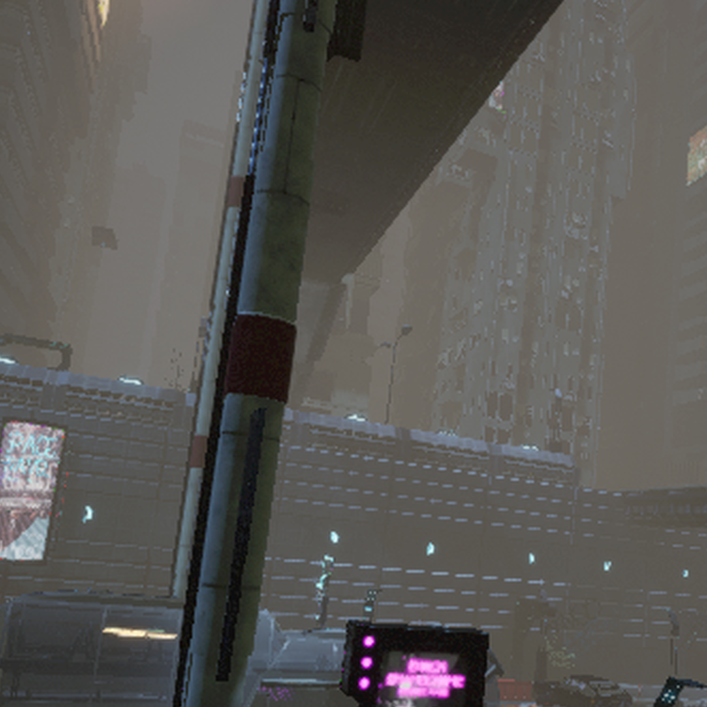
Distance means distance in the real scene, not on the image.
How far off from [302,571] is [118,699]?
56.0ft

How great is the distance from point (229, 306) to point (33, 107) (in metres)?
56.5

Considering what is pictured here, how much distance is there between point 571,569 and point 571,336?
25479 millimetres

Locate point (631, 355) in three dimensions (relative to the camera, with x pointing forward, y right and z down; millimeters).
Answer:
(75814, 31834, 500)

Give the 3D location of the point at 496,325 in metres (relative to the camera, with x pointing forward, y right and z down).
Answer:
(57.89, 12.32, -2.01)

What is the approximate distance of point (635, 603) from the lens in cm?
4006

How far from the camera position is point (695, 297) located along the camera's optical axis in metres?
73.0

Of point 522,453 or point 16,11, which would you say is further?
point 16,11

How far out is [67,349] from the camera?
126ft

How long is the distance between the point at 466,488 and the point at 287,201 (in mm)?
31468

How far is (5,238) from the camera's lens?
52.9 metres

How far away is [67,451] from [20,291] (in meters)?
25.9

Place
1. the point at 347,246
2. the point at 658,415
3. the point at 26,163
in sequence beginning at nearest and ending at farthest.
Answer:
the point at 347,246 < the point at 26,163 < the point at 658,415

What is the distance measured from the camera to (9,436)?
33777mm

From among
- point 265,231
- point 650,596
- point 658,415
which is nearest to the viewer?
point 265,231

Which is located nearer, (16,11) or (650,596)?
(650,596)

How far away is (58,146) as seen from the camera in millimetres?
72400

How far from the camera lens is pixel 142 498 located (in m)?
34.7

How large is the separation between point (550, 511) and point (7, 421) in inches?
1153

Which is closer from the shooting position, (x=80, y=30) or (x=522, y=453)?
(x=522, y=453)

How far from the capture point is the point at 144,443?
35350 mm

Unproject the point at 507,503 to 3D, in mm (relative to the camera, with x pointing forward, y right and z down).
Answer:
(39331, 9300, 9070)

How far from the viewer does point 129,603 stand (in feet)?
60.2
